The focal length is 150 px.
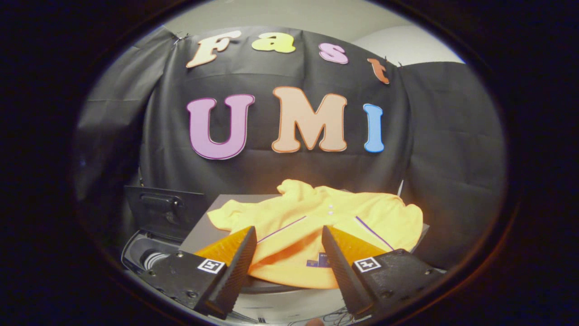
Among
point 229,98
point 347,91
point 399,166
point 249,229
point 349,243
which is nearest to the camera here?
point 349,243

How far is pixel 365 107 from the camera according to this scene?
0.621 metres

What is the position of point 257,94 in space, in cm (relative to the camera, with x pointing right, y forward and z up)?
(-14.6, 52.3, 34.9)

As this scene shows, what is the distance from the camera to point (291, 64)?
528mm

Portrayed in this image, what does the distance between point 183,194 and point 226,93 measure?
0.475 m

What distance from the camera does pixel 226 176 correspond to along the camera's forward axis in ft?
1.867

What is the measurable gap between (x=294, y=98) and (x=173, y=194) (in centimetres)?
58.8

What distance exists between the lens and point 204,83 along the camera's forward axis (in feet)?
1.512

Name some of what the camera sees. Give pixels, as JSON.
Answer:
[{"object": "yellow-orange shirt", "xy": [312, 222]}]

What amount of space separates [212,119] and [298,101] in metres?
0.363

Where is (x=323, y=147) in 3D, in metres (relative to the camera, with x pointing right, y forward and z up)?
(0.129, 0.608, 0.104)

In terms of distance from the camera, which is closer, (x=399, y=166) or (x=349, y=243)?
(x=349, y=243)

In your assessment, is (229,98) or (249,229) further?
(229,98)

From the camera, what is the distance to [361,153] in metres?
0.656

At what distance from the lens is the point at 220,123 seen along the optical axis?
52.7 cm

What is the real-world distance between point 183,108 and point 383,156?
101.8cm

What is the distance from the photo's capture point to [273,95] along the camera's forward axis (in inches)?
21.03

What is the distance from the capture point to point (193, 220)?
0.347 meters
